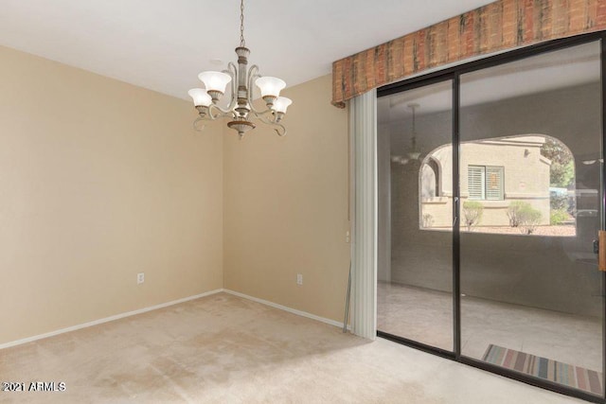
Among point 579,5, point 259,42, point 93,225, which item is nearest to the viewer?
point 579,5

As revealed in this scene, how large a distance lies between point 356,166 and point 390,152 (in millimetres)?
365

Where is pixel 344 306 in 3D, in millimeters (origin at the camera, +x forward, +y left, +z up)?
(3355, -438, -1106)

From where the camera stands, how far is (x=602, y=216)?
2125 mm

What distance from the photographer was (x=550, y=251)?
2328 millimetres

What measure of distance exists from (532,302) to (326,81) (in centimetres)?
281

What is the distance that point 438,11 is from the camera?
238cm

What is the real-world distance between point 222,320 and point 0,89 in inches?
120

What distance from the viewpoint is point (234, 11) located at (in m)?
2.38

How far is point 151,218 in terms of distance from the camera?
13.0 ft

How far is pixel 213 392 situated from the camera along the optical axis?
7.27 feet

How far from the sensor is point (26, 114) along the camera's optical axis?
9.85 feet

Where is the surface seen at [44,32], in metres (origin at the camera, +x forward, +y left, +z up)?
(2.66, 2.18, 1.43)

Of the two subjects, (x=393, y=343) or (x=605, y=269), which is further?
(x=393, y=343)

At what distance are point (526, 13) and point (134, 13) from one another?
2845 millimetres

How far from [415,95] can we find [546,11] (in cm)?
109

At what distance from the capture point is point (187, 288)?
432 cm

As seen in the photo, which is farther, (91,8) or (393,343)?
(393,343)

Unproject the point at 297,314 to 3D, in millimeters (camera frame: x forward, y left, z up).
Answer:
(3734, 62, -1332)

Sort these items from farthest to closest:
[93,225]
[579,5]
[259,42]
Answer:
[93,225], [259,42], [579,5]

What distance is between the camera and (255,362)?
261 cm

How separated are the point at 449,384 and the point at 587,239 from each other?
1.41 m

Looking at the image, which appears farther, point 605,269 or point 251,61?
point 251,61
